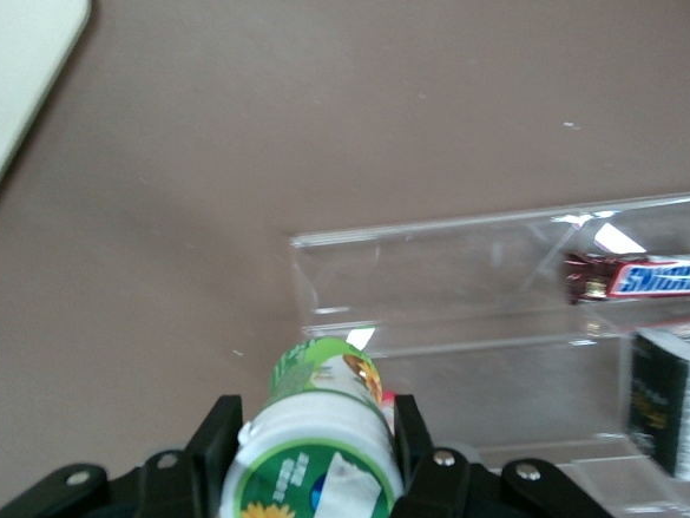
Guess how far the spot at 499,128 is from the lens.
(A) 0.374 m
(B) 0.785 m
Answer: A
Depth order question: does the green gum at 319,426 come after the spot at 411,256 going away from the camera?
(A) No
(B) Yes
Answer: A
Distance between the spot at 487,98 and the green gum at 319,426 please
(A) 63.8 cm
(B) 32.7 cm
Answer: B
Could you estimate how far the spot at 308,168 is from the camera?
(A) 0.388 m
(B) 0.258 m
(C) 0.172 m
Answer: A
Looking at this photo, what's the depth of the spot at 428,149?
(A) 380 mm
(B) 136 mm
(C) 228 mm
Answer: A
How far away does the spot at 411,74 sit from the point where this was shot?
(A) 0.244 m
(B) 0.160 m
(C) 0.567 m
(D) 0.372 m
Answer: D
